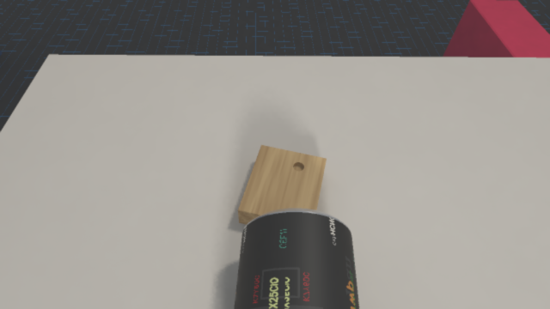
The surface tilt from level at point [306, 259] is 3°.
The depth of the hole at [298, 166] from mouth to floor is 0.2 inches.
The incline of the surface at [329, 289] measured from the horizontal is 23°.
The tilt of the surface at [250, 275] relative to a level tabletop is 49°.
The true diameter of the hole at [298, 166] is 0.4 inches.
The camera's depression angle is 51°.
